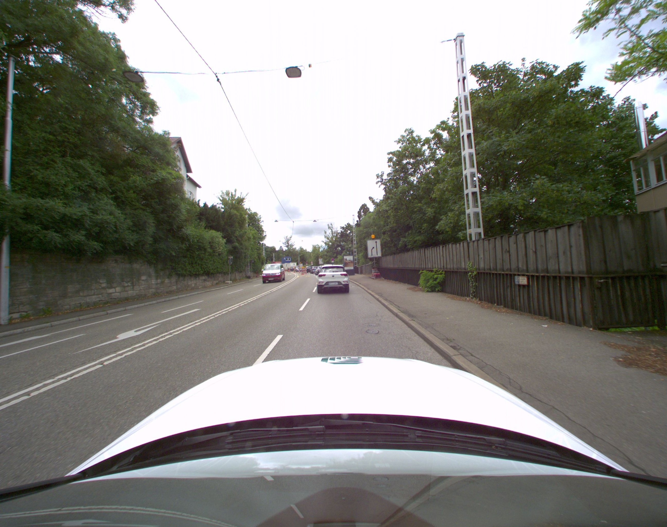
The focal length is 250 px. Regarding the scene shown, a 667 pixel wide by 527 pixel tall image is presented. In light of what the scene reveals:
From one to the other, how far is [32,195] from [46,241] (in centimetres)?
170

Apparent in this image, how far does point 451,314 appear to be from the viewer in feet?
20.3

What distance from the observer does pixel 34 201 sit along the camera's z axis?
27.5ft

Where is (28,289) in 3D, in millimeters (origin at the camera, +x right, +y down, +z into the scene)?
(-11519, 1001, 9275)

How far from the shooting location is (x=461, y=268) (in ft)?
29.5

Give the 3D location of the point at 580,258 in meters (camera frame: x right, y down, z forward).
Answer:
(4.49, -0.07, 4.61)

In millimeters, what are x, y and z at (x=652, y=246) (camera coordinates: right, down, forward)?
(5666, -283, 4498)

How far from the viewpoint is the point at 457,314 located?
611 cm

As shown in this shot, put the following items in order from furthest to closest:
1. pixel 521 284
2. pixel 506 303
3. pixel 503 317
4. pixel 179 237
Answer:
pixel 179 237, pixel 506 303, pixel 521 284, pixel 503 317

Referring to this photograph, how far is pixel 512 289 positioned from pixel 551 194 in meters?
4.18

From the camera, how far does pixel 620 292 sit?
448 cm

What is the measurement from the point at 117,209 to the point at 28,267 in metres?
3.73

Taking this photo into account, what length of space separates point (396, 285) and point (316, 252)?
65.7 meters

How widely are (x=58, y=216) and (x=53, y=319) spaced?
12.6 feet

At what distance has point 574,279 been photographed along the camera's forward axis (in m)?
4.74

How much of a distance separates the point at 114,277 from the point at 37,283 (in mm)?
3405

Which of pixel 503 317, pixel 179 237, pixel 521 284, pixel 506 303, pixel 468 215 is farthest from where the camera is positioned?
pixel 179 237

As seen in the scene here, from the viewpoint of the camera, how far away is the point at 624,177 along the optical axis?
11.5m

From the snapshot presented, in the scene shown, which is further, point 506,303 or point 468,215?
point 468,215

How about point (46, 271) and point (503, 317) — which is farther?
point (46, 271)

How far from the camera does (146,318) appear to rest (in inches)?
325

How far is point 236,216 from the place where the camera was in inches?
1191

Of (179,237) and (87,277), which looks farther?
(179,237)
